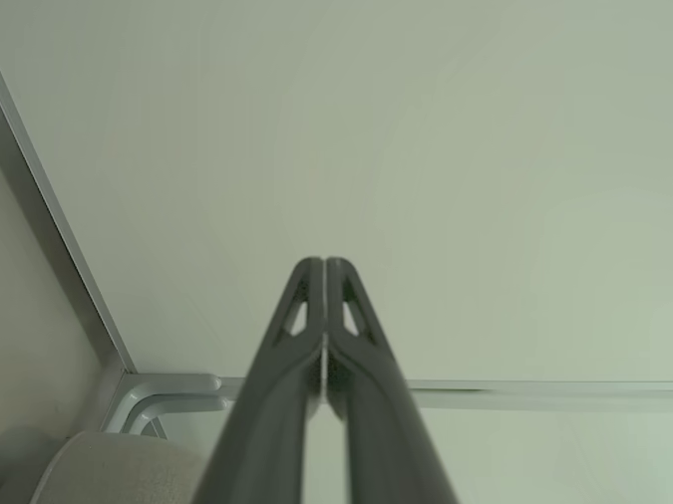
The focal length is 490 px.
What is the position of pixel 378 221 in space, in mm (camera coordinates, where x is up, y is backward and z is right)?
(42, -669, 58)

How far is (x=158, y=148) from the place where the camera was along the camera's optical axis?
610 millimetres

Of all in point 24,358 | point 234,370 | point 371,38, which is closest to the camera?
point 371,38

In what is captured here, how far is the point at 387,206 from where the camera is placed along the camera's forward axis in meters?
0.653

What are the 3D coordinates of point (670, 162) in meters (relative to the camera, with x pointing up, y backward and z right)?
(0.107, -0.590, 0.399)

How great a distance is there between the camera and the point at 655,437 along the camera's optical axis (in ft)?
3.074

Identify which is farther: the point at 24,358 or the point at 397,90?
the point at 24,358

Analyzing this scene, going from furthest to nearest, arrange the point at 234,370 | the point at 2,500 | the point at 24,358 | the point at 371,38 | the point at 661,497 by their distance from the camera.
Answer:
the point at 661,497, the point at 234,370, the point at 24,358, the point at 2,500, the point at 371,38

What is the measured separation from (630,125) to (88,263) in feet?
2.485

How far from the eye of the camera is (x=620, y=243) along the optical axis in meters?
0.668

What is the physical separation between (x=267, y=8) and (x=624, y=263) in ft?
1.890

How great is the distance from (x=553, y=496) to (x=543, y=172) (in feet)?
2.676

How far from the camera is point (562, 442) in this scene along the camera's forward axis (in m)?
0.958

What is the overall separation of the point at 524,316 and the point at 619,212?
0.687 feet

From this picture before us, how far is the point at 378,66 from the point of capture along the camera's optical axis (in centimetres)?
54.2

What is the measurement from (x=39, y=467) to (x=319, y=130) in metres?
0.626

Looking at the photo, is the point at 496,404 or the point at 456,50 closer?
the point at 456,50

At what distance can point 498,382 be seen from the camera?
0.864 metres

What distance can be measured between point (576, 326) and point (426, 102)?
17.56 inches

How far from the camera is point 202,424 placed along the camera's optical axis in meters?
0.950

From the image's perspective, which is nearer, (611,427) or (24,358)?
(24,358)

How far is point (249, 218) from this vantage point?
67.1cm

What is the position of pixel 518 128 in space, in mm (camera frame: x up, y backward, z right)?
(145, -577, 214)
